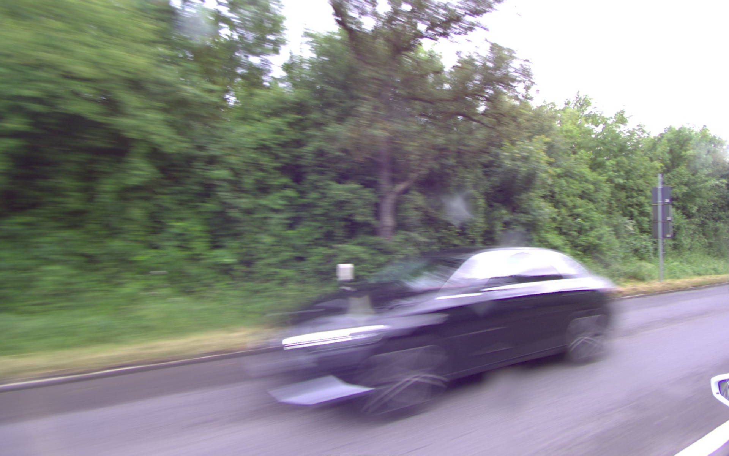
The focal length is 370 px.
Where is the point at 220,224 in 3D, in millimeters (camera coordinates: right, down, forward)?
(-3588, -163, 9165)

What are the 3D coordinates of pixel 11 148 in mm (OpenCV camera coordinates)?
(-6456, -1434, 6778)

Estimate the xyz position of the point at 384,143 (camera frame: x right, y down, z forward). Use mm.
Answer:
(439, -2193, 9725)

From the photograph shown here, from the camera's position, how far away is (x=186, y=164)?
9203 mm

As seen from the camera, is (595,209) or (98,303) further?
(595,209)

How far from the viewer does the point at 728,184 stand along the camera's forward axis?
92.8ft

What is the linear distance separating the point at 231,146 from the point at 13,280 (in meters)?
4.72

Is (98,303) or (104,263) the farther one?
(104,263)

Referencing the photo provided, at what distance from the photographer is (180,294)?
796 centimetres

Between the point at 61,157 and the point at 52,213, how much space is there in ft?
3.60

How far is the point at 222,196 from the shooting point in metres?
9.42

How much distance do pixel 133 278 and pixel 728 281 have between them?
1935 centimetres

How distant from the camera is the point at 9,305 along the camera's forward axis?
6.55 m

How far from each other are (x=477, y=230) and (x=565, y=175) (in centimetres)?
838

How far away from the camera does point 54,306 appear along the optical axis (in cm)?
664

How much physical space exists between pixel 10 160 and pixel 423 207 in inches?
411

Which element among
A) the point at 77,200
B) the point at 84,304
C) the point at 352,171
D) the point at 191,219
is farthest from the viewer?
the point at 352,171

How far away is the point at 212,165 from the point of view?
30.5 feet

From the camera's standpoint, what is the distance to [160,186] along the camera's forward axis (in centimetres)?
880

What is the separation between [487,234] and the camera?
13901 millimetres

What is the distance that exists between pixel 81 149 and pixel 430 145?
27.5ft

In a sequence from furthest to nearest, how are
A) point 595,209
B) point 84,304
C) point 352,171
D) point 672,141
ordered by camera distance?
point 672,141 > point 595,209 > point 352,171 > point 84,304

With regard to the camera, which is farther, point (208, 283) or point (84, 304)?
point (208, 283)
